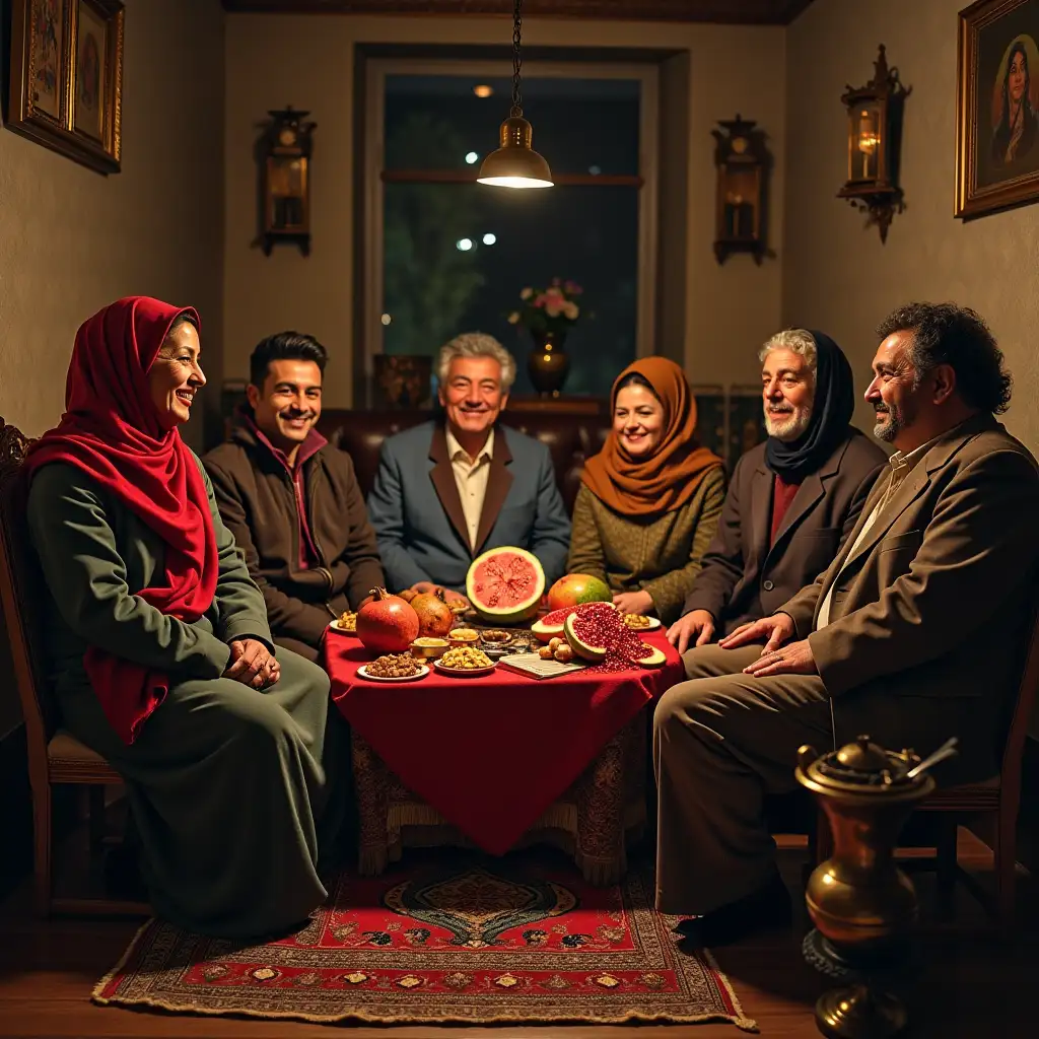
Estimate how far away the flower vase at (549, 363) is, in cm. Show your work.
Edge pixels: (551, 331), (545, 396)
True span ≈ 35.5 cm
Span in the image = √((551 - 545)² + (396 - 331)²) = 65 px
Focal length ≈ 1230 px
Distance from the camera = focal length · true span / span in the image = 1230 · 35.5 / 65 = 671.8 cm
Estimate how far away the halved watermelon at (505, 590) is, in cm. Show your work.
Edge pixels: (465, 585), (545, 585)
True span ≈ 28.5 cm
Span in the image = 545 - 465 = 80 px
Distance from the camera = focal length · true span / span in the image = 1230 · 28.5 / 80 = 438.2 cm
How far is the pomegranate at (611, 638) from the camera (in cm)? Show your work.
Edge pixels: (583, 604), (648, 668)
True span ≈ 27.2 cm
Span in the image = √((648 - 583)² + (668 - 604)²) = 91 px
Distance from the camera = focal length · true span / span in the image = 1230 · 27.2 / 91 = 367.6 cm
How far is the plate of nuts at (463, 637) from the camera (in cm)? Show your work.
Edge pixels: (447, 638), (479, 637)
True span ≈ 10.2 cm
Span in the image = √((479 - 447)² + (638 - 637)²) = 32 px
Distance from the camera = focal length · true span / span in the image = 1230 · 10.2 / 32 = 392.1 cm
